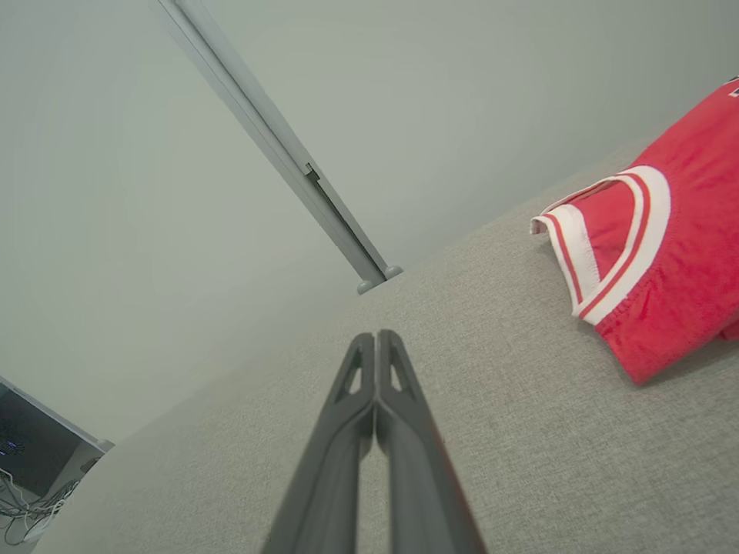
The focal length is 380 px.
closer to viewer the point at (733, 483) vs the point at (719, 256) - the point at (733, 483)
farther of the point at (655, 246) and the point at (220, 121) - the point at (220, 121)
d(the point at (220, 121), the point at (438, 362)) - 63.2 centimeters
farther of the point at (184, 276) and the point at (438, 362) - the point at (184, 276)
